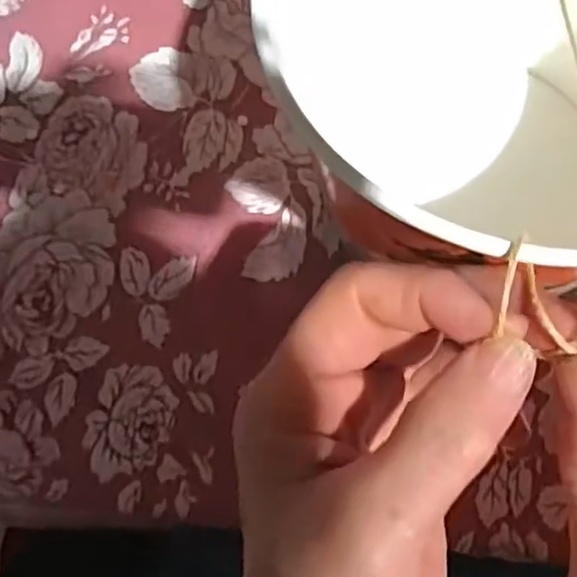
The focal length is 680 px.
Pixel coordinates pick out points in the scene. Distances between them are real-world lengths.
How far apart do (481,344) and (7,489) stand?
0.696 ft

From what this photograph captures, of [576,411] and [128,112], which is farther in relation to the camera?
[128,112]

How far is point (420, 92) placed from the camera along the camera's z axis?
0.28 m

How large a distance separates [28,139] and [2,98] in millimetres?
27

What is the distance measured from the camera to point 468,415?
0.525 ft

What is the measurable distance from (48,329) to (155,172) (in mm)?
84

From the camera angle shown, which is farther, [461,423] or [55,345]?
[55,345]

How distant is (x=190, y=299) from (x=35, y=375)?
2.76 inches

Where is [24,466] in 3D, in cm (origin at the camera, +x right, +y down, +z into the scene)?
(-10.4, 7.0, 29.4)

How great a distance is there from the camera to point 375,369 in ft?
0.64

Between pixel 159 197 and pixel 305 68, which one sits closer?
pixel 305 68

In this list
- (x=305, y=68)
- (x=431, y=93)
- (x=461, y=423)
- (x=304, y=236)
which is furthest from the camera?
(x=304, y=236)

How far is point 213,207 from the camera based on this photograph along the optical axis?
12.53 inches

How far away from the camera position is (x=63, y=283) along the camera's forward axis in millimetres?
313

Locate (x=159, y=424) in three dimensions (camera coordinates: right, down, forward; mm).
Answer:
(-52, 55, 294)

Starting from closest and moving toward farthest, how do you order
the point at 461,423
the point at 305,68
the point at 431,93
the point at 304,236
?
the point at 461,423
the point at 305,68
the point at 431,93
the point at 304,236

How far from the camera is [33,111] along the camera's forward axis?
0.34 metres

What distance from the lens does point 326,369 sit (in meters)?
0.18

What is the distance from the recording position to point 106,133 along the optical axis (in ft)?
1.08

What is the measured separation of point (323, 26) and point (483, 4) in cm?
7.7

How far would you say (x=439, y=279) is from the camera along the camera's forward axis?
17.1cm

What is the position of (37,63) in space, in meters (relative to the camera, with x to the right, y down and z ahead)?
(-0.122, -0.111, 0.344)

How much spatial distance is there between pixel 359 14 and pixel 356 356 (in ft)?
0.47
